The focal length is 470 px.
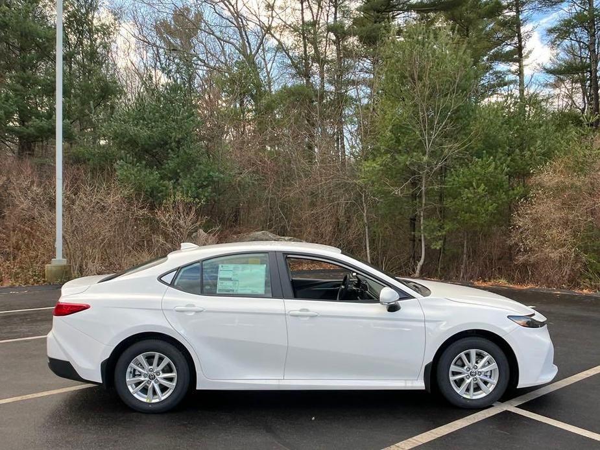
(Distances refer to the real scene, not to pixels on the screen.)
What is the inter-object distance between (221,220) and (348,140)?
5.78m

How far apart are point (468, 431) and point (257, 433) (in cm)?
170

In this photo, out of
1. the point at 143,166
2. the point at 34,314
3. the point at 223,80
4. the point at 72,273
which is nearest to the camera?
the point at 34,314

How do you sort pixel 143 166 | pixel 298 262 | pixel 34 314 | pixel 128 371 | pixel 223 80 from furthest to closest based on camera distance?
pixel 223 80 > pixel 143 166 > pixel 34 314 > pixel 298 262 > pixel 128 371

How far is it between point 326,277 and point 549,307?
17.7ft

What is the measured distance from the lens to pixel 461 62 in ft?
42.0

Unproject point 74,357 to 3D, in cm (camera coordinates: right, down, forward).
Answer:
(-198, 116, 408)

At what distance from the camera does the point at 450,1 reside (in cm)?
2131

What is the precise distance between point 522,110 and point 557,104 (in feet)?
38.3

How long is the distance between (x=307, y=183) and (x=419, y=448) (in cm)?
1400

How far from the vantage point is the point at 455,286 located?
5.11m

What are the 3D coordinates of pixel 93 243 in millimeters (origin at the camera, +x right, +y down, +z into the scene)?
(-5534, 496, 12477)

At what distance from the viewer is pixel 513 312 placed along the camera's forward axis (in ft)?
14.1

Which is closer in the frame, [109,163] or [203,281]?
[203,281]

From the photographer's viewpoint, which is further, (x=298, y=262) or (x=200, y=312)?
(x=298, y=262)

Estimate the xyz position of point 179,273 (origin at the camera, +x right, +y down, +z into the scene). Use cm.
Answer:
(-112, 45, 432)

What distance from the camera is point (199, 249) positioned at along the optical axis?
14.9ft

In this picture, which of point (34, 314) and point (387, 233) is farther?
point (387, 233)

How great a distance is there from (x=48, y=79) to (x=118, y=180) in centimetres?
591

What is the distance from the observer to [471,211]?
43.4 feet

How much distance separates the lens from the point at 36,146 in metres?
18.2

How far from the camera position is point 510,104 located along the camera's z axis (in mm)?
13859

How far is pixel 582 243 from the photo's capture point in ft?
36.3
